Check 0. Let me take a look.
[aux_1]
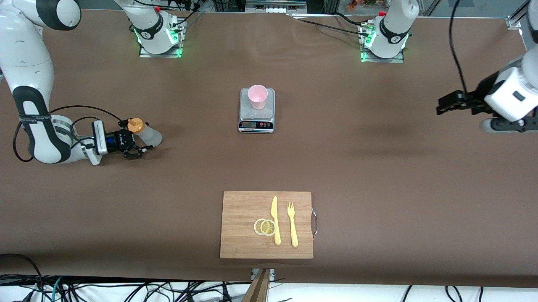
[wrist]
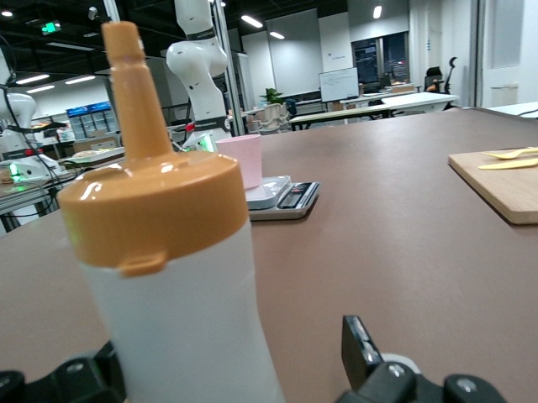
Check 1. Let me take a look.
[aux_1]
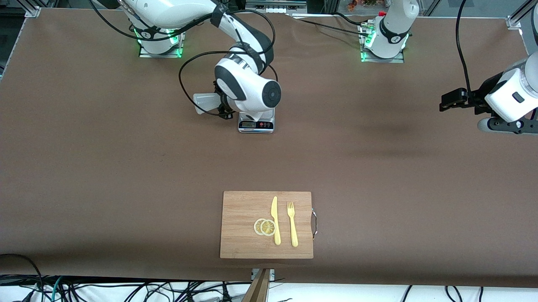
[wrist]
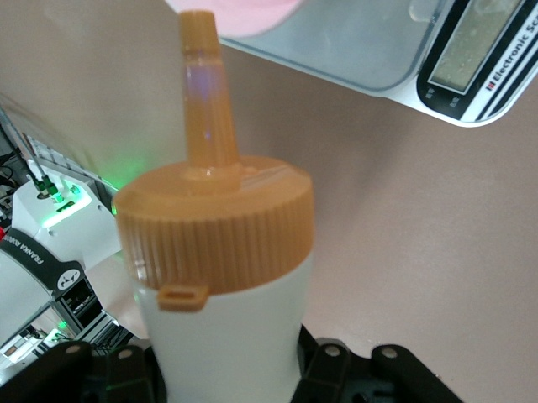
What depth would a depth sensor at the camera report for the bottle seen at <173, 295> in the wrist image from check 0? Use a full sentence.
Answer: Along the camera's viewing axis, the bottle seen at <173, 295> in the wrist image from check 0 is 8.6 cm out.
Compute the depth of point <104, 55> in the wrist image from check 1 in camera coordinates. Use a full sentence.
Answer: The range from the camera to point <104, 55> in the wrist image from check 1 is 34.2 cm.
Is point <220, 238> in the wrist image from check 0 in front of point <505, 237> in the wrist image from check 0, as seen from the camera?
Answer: Yes
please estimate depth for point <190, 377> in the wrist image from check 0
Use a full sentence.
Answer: Relative to the camera, point <190, 377> in the wrist image from check 0 sits at a depth of 9.7 cm.
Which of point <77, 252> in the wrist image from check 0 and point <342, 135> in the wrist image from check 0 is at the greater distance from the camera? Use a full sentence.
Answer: Comparing how far point <77, 252> in the wrist image from check 0 and point <342, 135> in the wrist image from check 0 are from the camera, the farther is point <342, 135> in the wrist image from check 0.
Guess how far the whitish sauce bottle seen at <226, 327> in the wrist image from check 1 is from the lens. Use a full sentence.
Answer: The photo places the whitish sauce bottle seen at <226, 327> in the wrist image from check 1 at a depth of 8.8 cm.
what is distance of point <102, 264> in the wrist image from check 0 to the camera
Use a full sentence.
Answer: Point <102, 264> in the wrist image from check 0 is at a depth of 8.1 cm.
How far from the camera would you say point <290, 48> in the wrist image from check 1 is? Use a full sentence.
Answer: Point <290, 48> in the wrist image from check 1 is at a depth of 20.3 cm.
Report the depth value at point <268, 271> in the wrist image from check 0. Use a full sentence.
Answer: The depth of point <268, 271> in the wrist image from check 0 is 35.4 cm.
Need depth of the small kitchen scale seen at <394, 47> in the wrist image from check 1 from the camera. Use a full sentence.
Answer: The small kitchen scale seen at <394, 47> in the wrist image from check 1 sits 17.4 cm from the camera.
